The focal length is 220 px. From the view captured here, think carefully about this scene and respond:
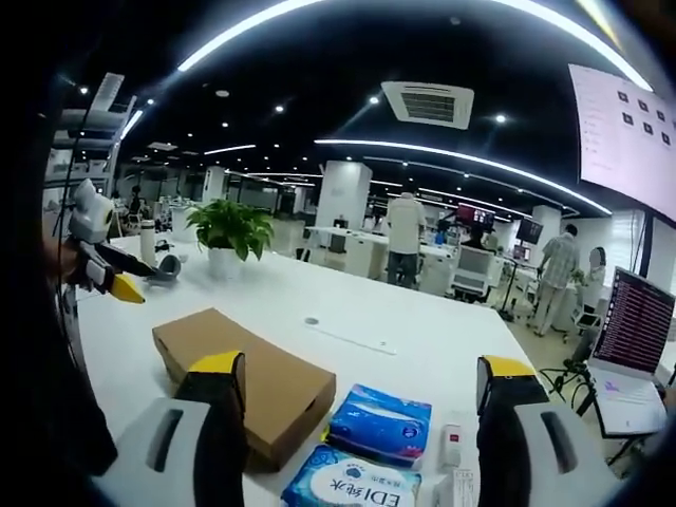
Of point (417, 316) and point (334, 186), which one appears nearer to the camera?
point (417, 316)

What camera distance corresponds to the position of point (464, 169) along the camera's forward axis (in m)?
4.66

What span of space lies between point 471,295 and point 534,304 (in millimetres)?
1351

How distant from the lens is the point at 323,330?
58.3 centimetres

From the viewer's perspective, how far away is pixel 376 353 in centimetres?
51.5

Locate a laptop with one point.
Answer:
(634, 338)

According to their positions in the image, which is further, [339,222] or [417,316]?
[339,222]

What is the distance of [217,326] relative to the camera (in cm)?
33.1

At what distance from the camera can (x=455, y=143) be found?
10.627 feet

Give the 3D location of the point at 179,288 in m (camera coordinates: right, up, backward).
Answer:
(-0.610, -0.106, -0.585)

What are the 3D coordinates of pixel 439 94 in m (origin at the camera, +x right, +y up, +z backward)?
(0.852, 1.656, -1.682)

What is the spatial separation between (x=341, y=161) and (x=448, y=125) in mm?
3800

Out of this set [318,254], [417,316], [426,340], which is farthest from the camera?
[318,254]

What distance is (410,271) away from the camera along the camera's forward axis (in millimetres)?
2837

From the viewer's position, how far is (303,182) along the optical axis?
581.0 cm

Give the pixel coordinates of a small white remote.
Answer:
(449, 444)

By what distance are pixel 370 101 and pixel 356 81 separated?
49.5 cm

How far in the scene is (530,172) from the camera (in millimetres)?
3199

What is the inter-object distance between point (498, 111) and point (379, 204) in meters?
4.20
